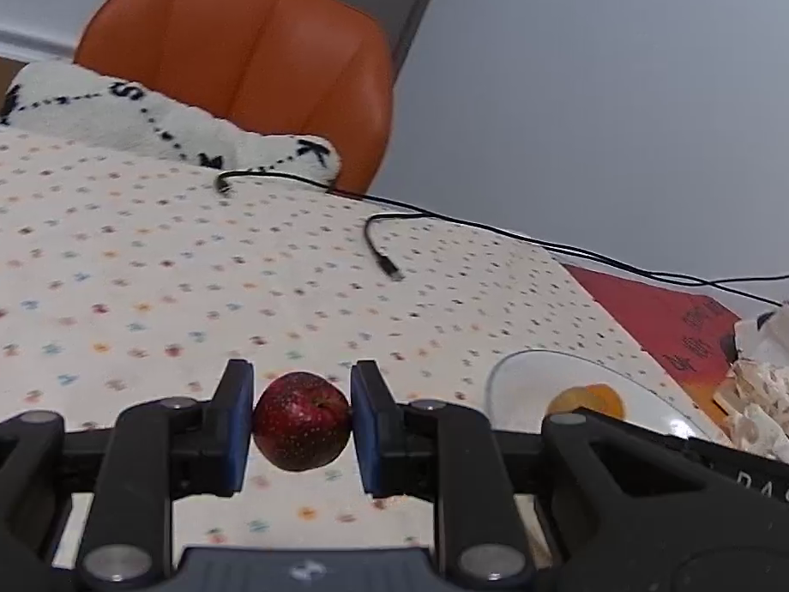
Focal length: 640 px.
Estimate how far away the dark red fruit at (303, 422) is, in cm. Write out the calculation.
True size: about 2.3 cm
Edge pixels: (303, 371), (303, 472)
Apparent size = 472 - 371 = 101 px
Distance = focal length * true size / apparent size = 640 * 2.3 / 101 = 14.6 cm
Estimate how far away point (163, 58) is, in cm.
91.3
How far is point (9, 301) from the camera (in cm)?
29.0
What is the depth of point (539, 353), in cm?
36.9
